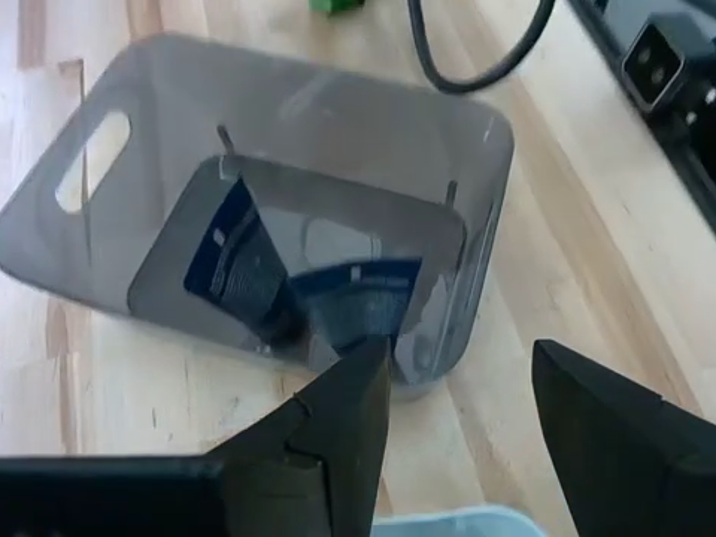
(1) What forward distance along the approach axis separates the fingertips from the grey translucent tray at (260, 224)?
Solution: 94 millimeters
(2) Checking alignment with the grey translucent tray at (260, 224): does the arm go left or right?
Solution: left
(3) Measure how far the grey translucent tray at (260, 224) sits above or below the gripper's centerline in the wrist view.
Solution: 7 millimeters up
